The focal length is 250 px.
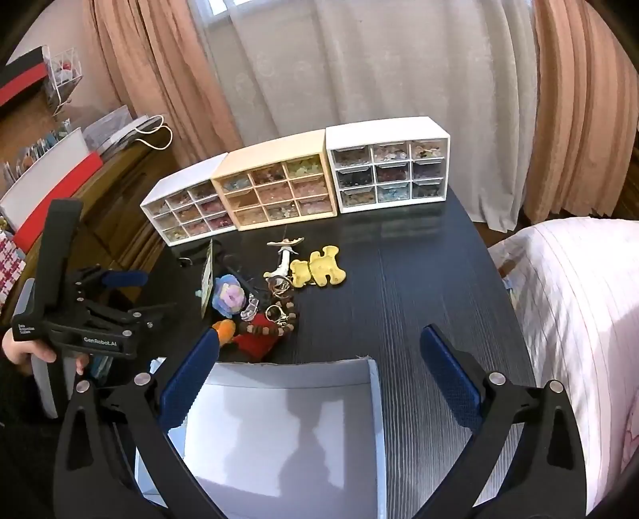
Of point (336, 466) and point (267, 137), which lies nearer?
point (336, 466)

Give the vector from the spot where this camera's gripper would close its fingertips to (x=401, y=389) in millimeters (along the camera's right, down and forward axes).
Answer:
(76, 88, 69)

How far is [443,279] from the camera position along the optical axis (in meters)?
0.270

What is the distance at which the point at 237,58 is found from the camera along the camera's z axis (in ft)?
2.004

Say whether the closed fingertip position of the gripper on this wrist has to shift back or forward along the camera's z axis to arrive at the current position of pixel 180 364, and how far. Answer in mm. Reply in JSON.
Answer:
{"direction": "back", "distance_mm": 56}

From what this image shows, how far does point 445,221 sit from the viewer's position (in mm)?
334

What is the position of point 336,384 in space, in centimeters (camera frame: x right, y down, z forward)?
(1.6, 11.9, 21.0)

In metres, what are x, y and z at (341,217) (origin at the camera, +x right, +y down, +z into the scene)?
(0.035, -0.064, 0.390)

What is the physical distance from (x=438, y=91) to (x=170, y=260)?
0.949 m

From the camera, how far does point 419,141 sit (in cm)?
29.6

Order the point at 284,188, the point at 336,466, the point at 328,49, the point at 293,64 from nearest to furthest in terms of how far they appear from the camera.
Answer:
the point at 336,466, the point at 284,188, the point at 328,49, the point at 293,64

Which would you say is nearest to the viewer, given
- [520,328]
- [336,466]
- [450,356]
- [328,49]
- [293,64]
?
[450,356]

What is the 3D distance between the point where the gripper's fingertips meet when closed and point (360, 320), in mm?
143

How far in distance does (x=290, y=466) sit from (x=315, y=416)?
5.8 centimetres

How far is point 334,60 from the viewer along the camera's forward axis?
60.3 centimetres

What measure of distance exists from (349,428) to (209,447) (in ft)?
0.496

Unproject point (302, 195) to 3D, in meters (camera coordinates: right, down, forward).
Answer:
(-0.027, -0.098, 0.376)

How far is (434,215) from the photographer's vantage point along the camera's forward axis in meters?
0.348

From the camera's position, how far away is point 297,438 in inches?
7.26

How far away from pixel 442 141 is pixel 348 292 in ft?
0.828

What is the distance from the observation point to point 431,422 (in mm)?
168

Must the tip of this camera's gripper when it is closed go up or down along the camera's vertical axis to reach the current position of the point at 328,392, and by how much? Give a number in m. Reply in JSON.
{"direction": "down", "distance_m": 0.093}

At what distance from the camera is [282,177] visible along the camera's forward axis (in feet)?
1.161

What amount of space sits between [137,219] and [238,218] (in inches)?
13.45

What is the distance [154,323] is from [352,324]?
7.74 inches

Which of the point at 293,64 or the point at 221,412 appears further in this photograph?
the point at 293,64

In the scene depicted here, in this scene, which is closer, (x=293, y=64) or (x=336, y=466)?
(x=336, y=466)
